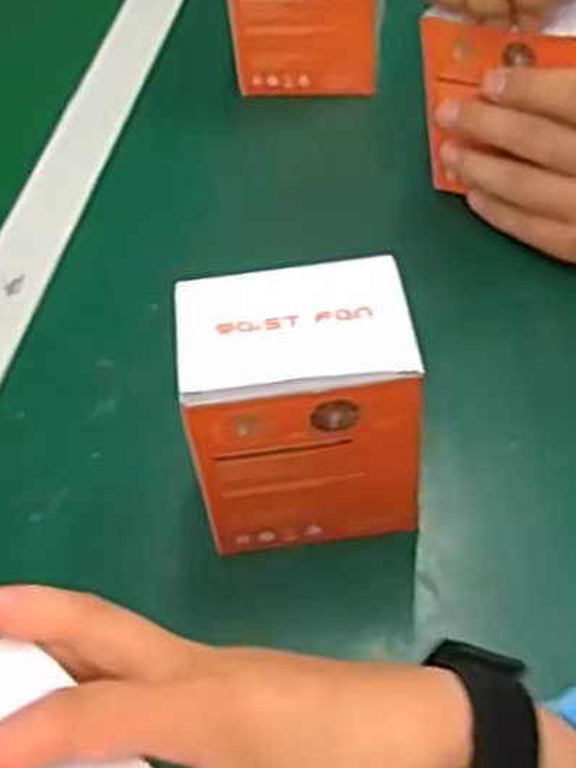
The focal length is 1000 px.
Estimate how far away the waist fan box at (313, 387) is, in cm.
40.7
